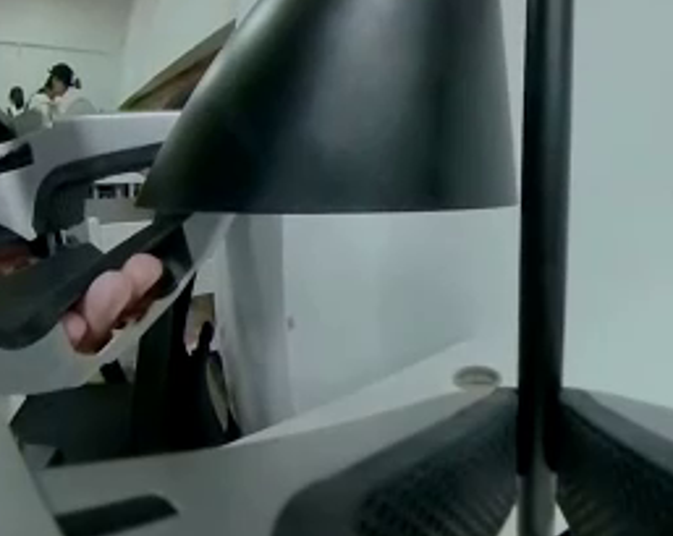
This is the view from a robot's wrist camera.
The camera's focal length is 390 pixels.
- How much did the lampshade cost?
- Can't tell from the photo
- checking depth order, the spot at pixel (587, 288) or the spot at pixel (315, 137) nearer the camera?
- the spot at pixel (315, 137)
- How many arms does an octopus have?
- Eight
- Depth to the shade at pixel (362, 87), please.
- roughly 96mm
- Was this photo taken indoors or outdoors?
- Indoors
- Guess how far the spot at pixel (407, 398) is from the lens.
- roughly 507mm
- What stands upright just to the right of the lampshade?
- A black pole
